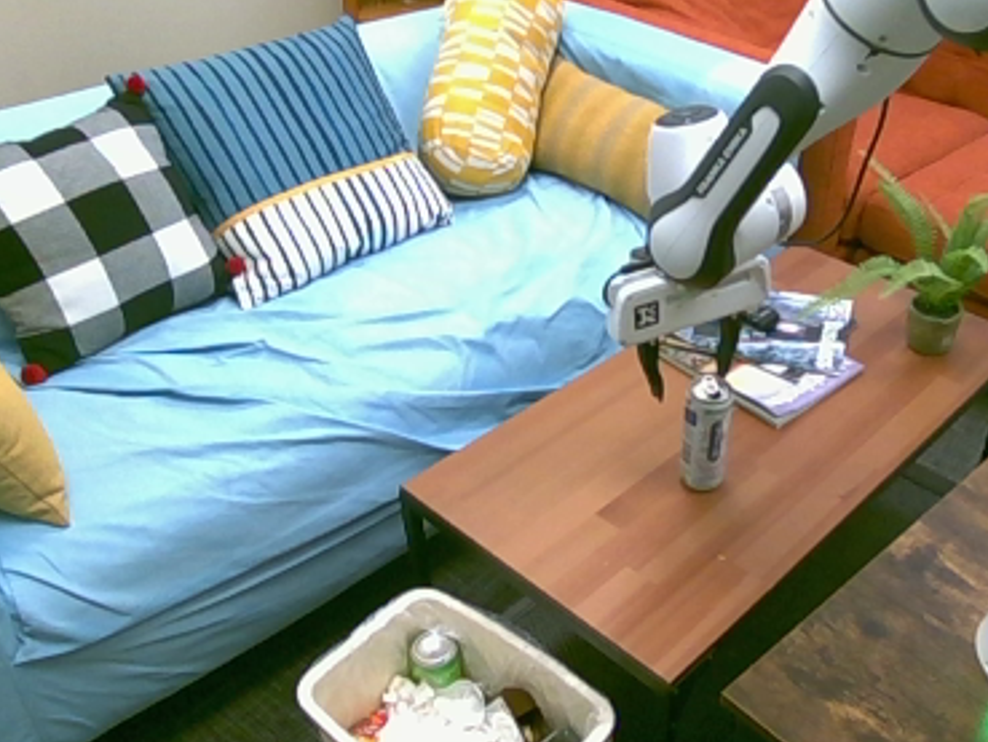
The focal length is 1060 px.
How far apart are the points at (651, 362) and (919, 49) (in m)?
0.50
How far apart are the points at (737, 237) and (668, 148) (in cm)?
14.1
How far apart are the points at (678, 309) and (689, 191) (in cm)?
24.6
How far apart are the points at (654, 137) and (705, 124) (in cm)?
5.5
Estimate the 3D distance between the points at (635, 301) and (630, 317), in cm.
2.0
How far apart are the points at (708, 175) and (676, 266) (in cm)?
9.9
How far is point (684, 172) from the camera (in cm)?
108.1
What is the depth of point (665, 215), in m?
1.00
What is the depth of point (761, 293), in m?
1.24
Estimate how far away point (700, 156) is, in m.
1.07
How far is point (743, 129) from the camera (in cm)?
91.0
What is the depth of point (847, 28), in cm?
84.7
